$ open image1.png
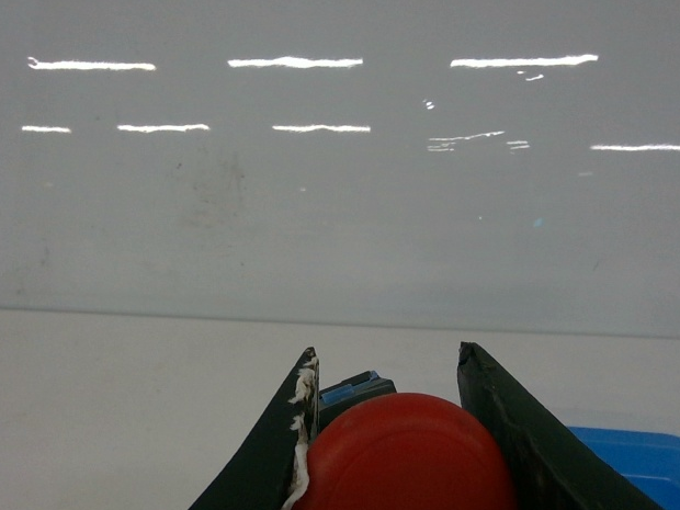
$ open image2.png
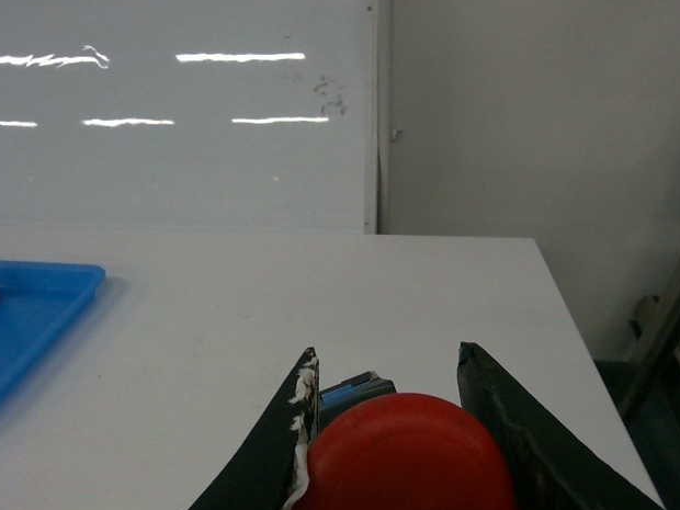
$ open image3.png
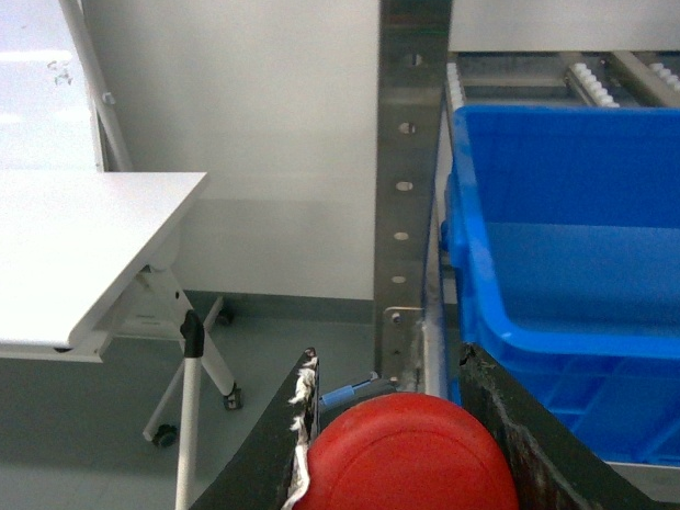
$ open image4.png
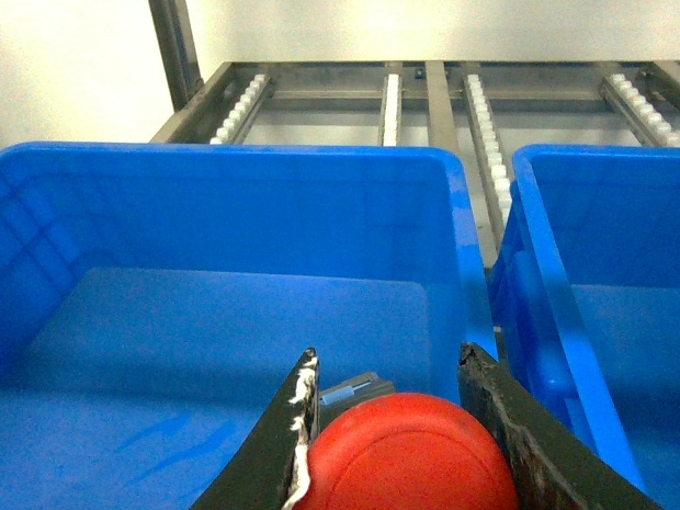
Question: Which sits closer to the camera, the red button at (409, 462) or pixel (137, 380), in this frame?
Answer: the red button at (409, 462)

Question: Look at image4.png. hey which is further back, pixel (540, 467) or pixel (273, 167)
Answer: pixel (273, 167)

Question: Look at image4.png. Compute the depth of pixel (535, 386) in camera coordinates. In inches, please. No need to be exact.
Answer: 10 inches

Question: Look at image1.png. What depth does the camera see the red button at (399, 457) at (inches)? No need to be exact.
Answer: 3 inches

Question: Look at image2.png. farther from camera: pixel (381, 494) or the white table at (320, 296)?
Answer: the white table at (320, 296)

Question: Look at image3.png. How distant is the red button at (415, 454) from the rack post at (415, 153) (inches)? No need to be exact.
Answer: 13 inches

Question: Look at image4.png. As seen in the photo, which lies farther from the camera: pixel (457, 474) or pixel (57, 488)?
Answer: pixel (57, 488)

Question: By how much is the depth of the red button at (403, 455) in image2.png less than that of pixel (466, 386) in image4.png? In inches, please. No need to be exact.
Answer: 1 inch

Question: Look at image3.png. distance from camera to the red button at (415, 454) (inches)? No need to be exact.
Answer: 3 inches

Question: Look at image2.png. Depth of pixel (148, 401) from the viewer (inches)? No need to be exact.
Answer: 18 inches

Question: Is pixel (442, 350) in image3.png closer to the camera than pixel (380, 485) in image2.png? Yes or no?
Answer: no

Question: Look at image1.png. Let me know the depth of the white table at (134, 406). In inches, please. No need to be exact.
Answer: 18 inches

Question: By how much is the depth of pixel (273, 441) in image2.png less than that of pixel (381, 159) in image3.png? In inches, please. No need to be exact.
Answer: 12 inches

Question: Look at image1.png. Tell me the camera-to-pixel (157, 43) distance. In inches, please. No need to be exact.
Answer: 20 inches

